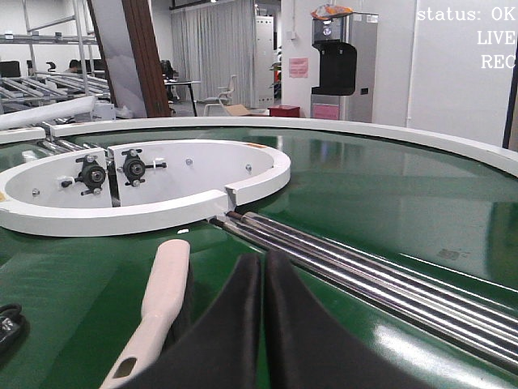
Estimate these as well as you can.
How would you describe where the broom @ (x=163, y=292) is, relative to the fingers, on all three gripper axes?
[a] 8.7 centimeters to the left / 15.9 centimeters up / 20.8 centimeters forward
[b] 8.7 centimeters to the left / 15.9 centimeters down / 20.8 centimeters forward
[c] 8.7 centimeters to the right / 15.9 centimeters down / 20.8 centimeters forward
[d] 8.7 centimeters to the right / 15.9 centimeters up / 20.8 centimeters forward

[b] 8.7 centimeters to the left / 15.9 centimeters down / 20.8 centimeters forward

